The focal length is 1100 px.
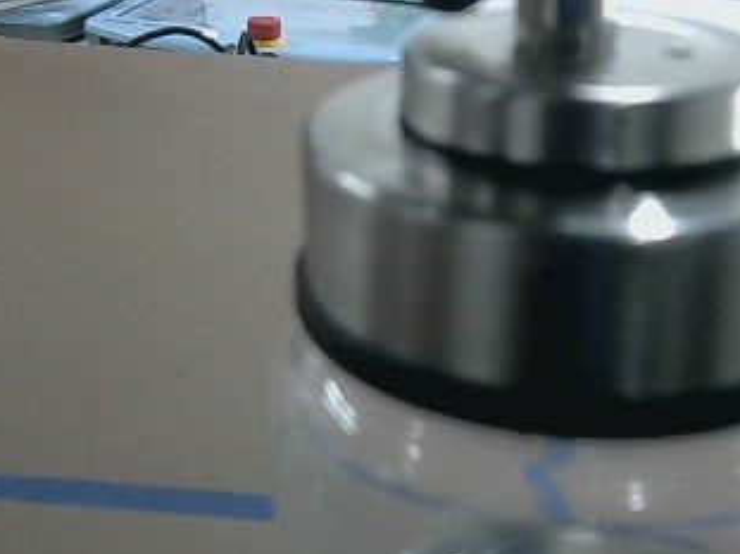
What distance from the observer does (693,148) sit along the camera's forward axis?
201 mm

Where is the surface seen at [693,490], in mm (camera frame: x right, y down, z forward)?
(54, 36, 184)

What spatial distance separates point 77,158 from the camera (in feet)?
1.681

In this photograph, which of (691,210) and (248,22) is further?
(248,22)

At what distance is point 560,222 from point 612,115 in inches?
1.04

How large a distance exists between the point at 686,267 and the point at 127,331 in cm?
23.3

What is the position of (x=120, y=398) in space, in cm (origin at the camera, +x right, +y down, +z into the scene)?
(-7.6, 3.7, 34.7)

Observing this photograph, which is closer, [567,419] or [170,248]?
[567,419]

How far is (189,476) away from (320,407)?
0.126 meters

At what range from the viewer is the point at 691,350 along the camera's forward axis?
192mm

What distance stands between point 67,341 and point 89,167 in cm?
15.0

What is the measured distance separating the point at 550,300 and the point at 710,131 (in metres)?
0.057

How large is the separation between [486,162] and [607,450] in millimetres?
51

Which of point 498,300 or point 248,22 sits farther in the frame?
point 248,22

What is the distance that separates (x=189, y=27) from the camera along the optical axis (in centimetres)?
95.7

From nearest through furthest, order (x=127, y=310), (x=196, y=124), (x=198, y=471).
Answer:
(x=198, y=471) → (x=127, y=310) → (x=196, y=124)

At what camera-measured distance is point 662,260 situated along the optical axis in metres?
0.187

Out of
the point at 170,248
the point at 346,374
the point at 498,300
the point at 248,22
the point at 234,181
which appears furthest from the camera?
the point at 248,22

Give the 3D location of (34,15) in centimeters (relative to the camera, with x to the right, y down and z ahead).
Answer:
(-29.2, -22.9, 97.3)

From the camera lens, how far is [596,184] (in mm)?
184

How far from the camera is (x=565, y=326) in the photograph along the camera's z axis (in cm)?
17.4

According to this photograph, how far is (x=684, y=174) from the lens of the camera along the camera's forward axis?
7.94 inches

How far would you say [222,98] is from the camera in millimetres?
592
